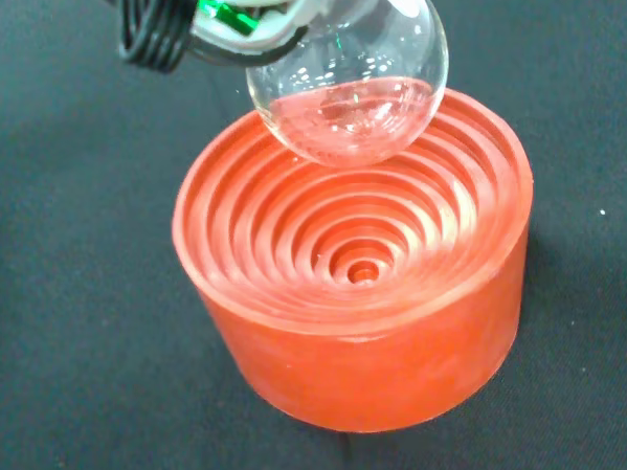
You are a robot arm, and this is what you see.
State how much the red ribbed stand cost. Can't tell from the photo.
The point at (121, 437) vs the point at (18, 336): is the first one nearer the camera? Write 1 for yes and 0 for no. 1
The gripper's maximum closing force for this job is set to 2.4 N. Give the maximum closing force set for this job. 2.4 N
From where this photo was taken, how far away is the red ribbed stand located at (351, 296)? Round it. 7 inches.
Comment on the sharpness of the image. The image is a little soft and grainy.
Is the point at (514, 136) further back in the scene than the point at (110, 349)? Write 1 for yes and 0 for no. 0
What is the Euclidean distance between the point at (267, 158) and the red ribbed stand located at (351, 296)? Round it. 2 inches.
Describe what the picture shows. A clear round glass vessel is held above a round red stand with concentric ridges, which sits on a dark cloth-like surface.
